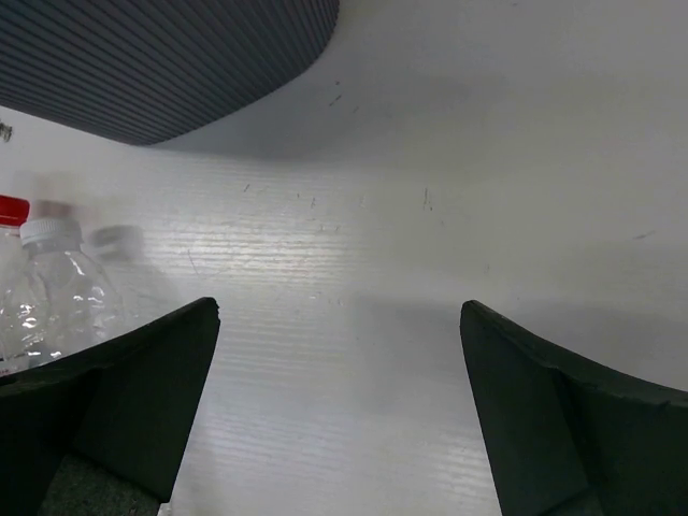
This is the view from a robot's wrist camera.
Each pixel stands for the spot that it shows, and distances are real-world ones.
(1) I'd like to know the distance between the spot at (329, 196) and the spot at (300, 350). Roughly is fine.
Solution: approximately 10 centimetres
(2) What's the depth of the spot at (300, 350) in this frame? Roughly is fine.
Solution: approximately 27 centimetres
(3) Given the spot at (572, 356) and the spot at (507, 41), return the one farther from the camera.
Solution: the spot at (507, 41)
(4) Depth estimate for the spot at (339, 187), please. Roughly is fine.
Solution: approximately 27 centimetres
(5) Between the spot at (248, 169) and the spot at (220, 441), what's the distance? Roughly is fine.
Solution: approximately 18 centimetres
